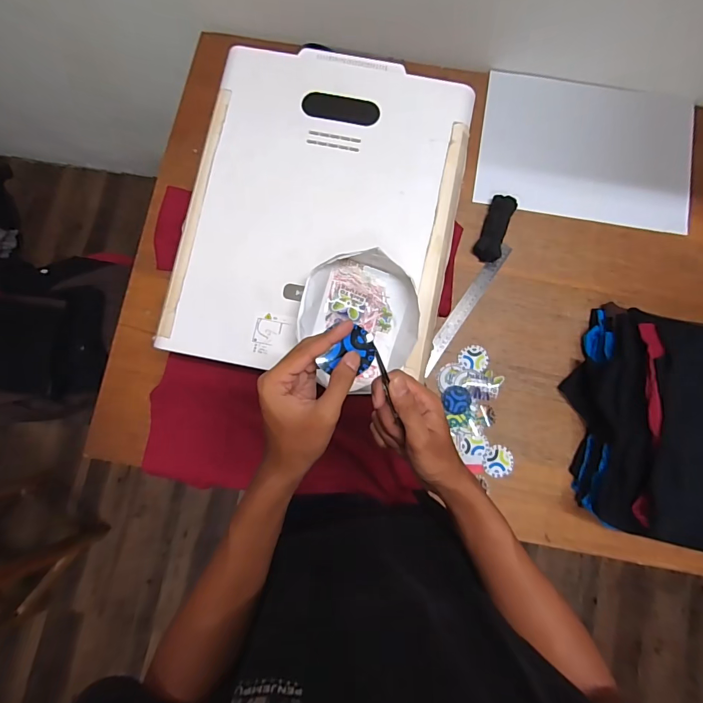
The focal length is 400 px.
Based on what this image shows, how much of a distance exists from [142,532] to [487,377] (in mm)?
1368

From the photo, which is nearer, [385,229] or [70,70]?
[385,229]

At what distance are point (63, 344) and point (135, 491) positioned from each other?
811mm

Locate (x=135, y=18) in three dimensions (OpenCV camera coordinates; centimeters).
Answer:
(-73.4, -113.8, 134.8)

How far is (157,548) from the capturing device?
4.632 feet

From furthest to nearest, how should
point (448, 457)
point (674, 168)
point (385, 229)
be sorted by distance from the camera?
point (674, 168), point (385, 229), point (448, 457)

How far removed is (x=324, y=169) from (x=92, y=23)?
1331 mm

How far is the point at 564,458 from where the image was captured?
721 mm

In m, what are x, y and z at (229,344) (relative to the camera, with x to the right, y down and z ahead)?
(-0.178, -0.012, 0.585)

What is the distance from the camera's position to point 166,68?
1.474m

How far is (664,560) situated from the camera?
2.247ft

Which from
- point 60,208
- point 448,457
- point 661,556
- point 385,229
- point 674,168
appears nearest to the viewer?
point 448,457

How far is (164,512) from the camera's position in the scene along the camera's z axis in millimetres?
1434

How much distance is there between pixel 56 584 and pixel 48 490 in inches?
12.57

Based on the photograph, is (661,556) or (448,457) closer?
(448,457)

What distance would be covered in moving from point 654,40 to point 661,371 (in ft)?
2.108

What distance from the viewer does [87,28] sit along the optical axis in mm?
1306

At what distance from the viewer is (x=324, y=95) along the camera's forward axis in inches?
24.58

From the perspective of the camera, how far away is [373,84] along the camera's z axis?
24.42 inches

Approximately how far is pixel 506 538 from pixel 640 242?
0.675 metres

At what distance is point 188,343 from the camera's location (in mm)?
590

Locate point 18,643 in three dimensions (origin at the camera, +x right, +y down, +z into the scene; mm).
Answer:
(-1158, 1013, 1418)
